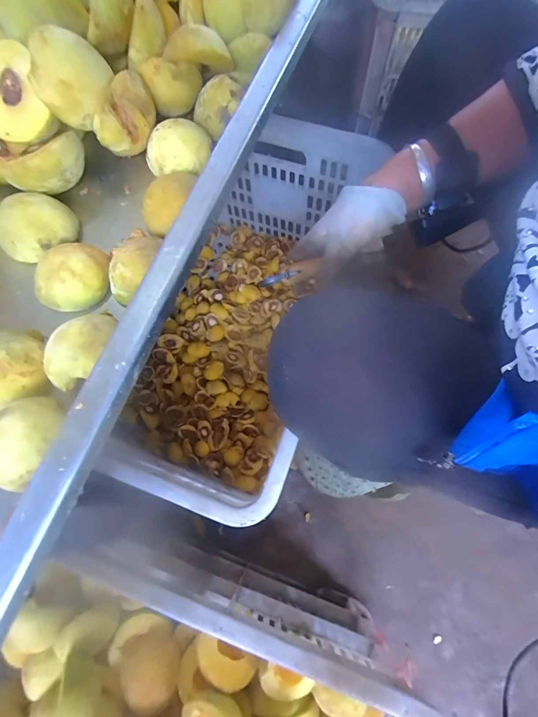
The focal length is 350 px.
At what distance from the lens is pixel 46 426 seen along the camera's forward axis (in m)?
0.22

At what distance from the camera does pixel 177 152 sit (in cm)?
31.0

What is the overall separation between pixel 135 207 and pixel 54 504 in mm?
255

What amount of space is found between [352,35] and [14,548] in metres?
1.01

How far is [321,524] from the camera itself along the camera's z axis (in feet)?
1.89

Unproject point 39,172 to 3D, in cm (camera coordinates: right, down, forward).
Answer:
(-18.7, -15.1, 28.6)

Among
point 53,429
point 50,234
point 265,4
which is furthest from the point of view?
point 265,4

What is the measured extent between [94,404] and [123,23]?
0.32 metres

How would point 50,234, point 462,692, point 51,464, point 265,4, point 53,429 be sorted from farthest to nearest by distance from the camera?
point 462,692 → point 265,4 → point 50,234 → point 53,429 → point 51,464

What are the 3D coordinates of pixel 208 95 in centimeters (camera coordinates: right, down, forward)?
(-5.4, -23.3, 31.3)

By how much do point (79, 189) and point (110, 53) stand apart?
0.380ft

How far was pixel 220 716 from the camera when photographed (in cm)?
32.9

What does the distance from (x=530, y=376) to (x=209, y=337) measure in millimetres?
509

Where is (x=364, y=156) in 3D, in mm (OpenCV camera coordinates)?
(137, -290, 506)

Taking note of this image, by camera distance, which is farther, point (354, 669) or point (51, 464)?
point (354, 669)

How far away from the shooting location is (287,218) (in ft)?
2.20

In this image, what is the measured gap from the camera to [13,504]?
0.756 feet

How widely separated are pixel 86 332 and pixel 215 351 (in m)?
0.39

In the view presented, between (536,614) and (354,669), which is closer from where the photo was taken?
(354,669)

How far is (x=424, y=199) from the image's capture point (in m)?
0.35

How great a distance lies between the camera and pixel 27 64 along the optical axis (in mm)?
276

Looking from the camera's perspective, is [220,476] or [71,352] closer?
[71,352]

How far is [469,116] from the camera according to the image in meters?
0.32
